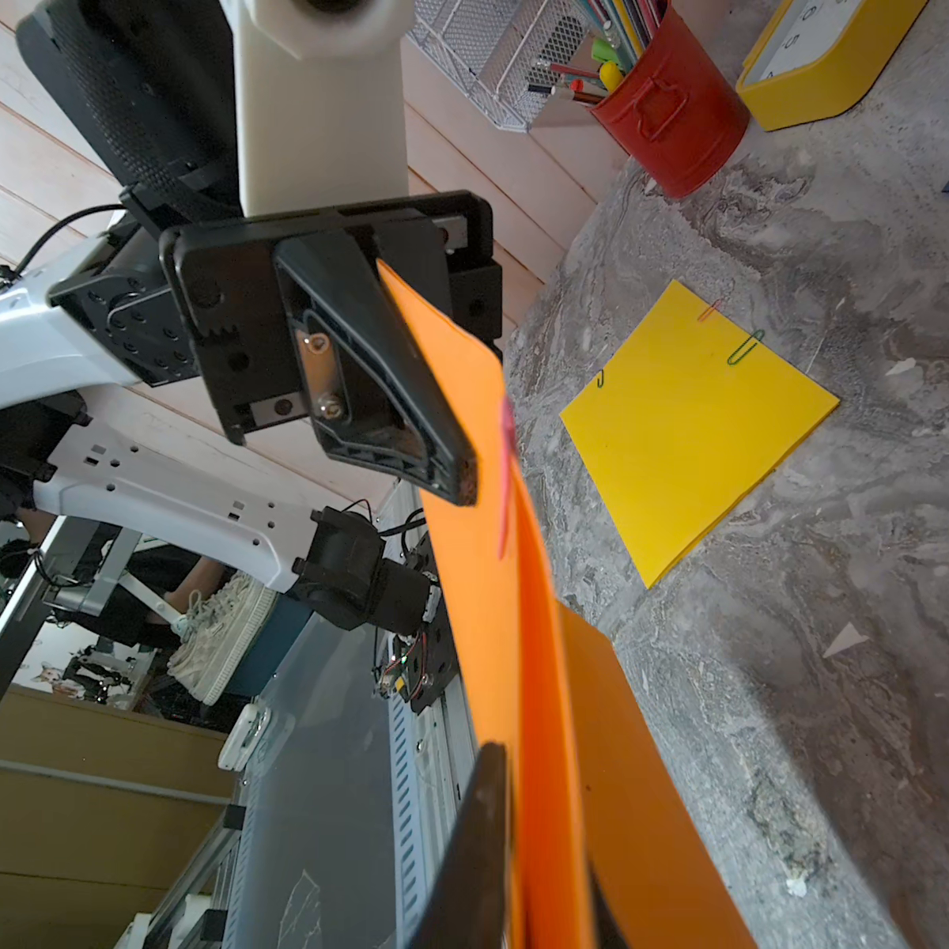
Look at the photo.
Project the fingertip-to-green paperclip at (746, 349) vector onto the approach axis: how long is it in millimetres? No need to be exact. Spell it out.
two hundred ninety-five millimetres
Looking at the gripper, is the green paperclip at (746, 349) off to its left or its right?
right
